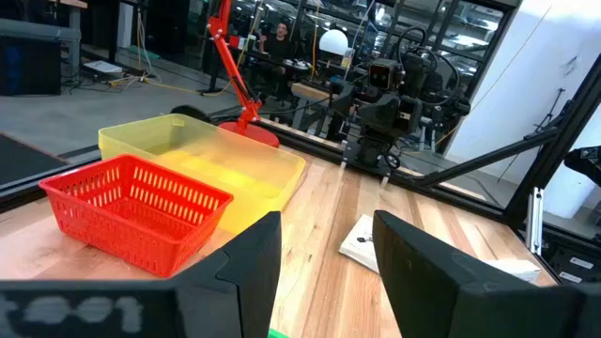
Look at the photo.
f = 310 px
So how far is the spot at pixel x=150, y=278 from the spot at pixel x=476, y=78? Answer in cm. Round it. Roughly 482 cm.
Is the spot at pixel x=388, y=115 nearer the camera than the spot at pixel x=584, y=21, or is it the reverse? The spot at pixel x=388, y=115.
Is it the spot at pixel x=150, y=278 or the spot at pixel x=476, y=78 that's closer to the camera? The spot at pixel x=150, y=278.
Estimate how far the spot at pixel x=57, y=236 lies from the spot at pixel x=584, y=21 in the physical scene. Answer in cm. Round it. Roughly 520 cm.
how far is it the spot at pixel x=223, y=206 to the spot at pixel x=388, y=115
Answer in cm. Round it. Roughly 34 cm.
What depth would a depth sensor at the camera report for the spot at pixel x=181, y=228? Answer in cm. Round it. Roughly 36 cm.
